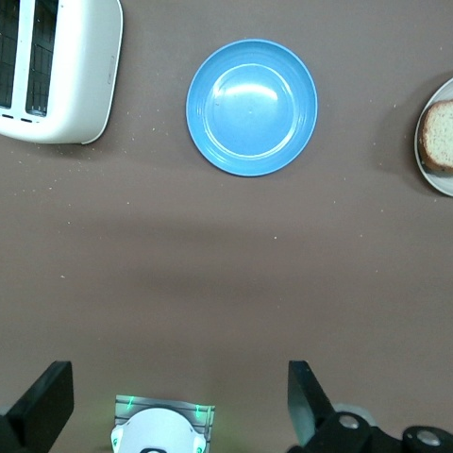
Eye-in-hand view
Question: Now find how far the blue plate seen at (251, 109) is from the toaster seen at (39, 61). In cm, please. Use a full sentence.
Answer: Measured in 3D, the distance from the toaster seen at (39, 61) to the blue plate seen at (251, 109) is 30.2 centimetres.

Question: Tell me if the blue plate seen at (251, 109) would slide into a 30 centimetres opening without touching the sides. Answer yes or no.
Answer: yes

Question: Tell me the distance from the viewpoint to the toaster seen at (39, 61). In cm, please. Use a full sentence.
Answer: Along the camera's viewing axis, the toaster seen at (39, 61) is 41.7 centimetres out.

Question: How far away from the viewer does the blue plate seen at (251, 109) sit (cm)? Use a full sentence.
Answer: The blue plate seen at (251, 109) appears at a camera distance of 56.6 centimetres.

